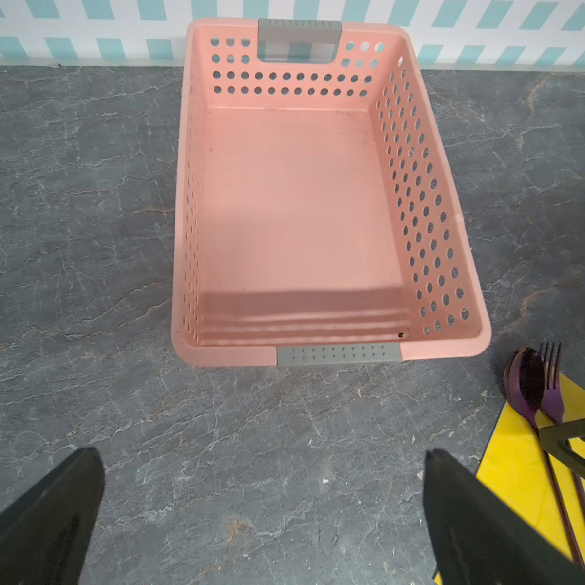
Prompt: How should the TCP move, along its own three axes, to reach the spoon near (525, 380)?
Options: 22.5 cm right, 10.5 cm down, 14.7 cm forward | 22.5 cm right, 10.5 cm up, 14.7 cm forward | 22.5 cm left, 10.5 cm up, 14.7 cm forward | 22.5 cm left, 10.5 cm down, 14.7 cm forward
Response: 22.5 cm right, 10.5 cm down, 14.7 cm forward

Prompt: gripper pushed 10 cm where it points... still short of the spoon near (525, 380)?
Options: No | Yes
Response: Yes

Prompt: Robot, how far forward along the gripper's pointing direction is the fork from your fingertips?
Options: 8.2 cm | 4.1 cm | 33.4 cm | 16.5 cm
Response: 16.5 cm

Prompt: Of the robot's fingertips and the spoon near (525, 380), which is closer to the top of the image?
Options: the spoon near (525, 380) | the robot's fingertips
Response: the spoon near (525, 380)

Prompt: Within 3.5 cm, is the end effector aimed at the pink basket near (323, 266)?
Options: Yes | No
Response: No

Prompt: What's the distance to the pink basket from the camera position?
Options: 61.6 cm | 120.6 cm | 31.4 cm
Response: 31.4 cm

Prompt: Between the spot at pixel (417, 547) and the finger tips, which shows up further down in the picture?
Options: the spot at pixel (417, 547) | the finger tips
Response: the spot at pixel (417, 547)

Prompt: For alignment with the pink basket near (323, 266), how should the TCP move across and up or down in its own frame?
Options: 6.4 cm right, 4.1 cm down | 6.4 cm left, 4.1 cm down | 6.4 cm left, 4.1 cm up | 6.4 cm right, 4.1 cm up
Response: 6.4 cm right, 4.1 cm down

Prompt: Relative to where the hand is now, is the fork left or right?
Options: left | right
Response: right

